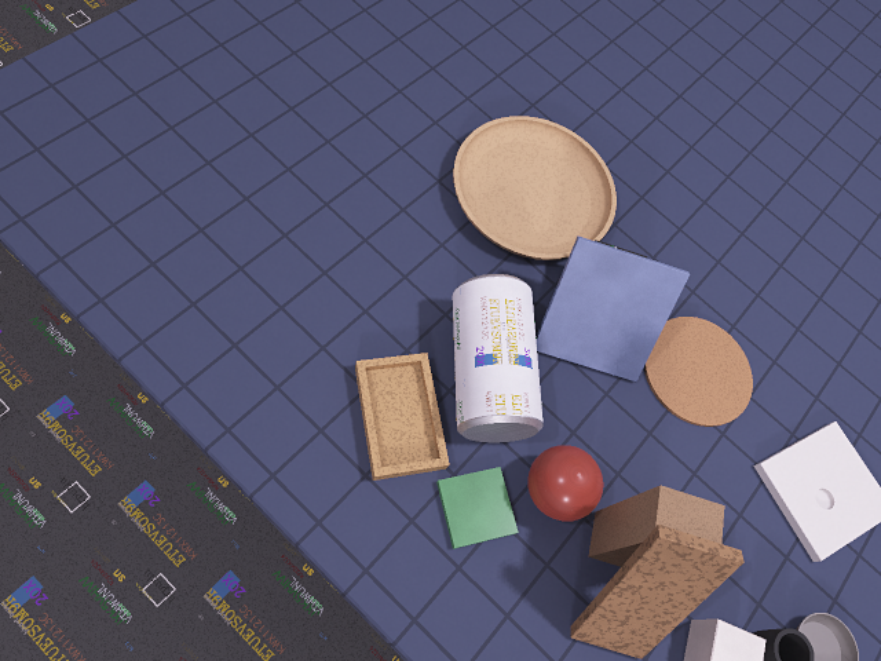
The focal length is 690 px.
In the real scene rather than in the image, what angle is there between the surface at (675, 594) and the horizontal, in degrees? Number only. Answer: 64
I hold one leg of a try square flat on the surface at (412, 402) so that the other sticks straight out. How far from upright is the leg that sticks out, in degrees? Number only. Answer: 0
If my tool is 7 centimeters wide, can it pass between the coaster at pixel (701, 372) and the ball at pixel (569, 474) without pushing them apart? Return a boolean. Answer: True
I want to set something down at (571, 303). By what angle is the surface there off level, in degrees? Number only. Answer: 50
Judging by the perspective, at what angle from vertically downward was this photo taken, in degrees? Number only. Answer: 26
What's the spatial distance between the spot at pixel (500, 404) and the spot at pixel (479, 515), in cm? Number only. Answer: 9
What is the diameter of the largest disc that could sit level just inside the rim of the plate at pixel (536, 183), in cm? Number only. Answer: 15
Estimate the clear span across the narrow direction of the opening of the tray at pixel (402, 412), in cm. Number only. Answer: 5
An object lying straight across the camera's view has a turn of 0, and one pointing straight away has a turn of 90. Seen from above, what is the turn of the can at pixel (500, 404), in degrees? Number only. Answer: 89
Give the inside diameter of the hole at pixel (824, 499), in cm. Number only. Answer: 2
